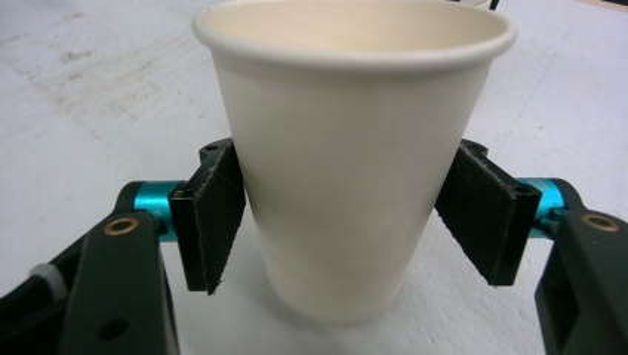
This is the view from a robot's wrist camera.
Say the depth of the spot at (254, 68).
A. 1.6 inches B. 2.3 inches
B
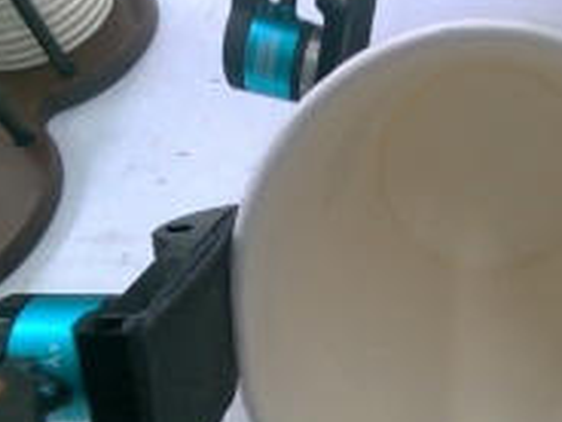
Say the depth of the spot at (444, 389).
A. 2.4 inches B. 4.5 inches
B
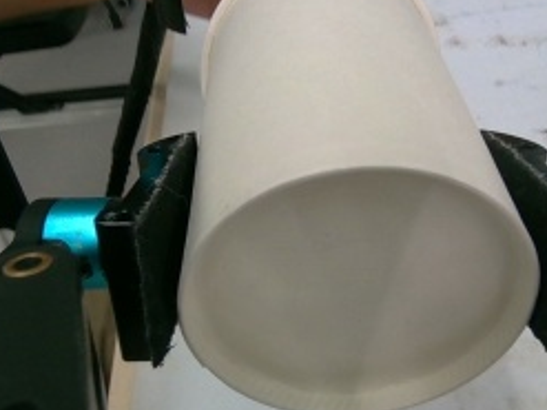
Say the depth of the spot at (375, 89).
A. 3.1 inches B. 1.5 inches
A
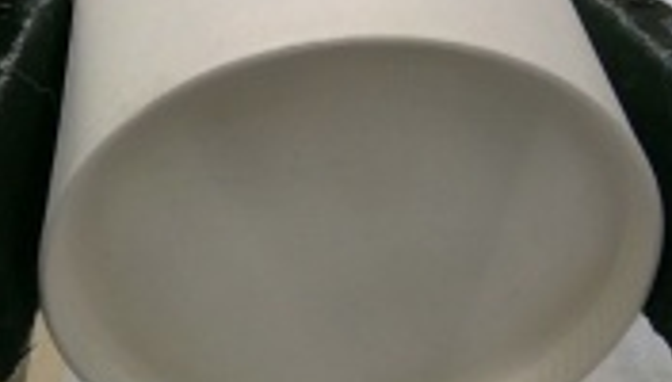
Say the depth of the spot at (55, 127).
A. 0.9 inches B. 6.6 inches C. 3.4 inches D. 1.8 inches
C
